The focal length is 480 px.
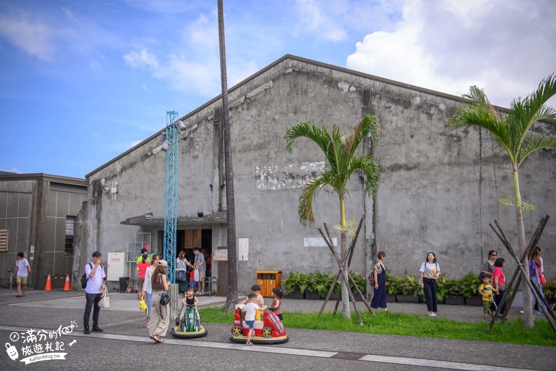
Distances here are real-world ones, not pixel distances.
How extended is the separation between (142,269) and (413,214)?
8960 mm

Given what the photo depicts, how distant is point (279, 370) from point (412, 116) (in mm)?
11434

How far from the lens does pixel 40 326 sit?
37.6 ft

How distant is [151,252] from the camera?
65.7ft

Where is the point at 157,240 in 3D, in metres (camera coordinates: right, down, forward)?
(-5.02, 2.30, 20.08)

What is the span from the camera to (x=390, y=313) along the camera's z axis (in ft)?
38.7

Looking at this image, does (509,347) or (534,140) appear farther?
(534,140)

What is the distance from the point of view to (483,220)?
1497 cm

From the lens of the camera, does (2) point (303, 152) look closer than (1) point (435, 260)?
No

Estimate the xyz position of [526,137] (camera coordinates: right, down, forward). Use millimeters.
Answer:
(7738, -1504, 14961)

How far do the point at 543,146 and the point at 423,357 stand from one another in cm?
534

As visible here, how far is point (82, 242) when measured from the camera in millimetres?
21719

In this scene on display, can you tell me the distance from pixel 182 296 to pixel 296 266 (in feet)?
13.9

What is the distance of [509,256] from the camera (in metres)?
14.6

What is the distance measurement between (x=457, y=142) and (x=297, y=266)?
6940 millimetres

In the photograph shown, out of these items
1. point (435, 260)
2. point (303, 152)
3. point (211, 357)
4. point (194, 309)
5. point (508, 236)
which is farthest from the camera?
point (303, 152)

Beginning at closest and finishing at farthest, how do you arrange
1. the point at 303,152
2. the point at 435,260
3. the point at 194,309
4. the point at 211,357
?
the point at 211,357, the point at 194,309, the point at 435,260, the point at 303,152

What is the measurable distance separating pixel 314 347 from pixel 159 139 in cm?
1376

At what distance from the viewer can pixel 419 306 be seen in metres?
14.1

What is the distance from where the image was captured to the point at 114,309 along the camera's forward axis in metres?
14.5

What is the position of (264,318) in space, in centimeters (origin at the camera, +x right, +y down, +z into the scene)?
(-25, 256, 924)

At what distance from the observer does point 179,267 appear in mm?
17969

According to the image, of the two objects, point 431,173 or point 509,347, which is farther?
point 431,173
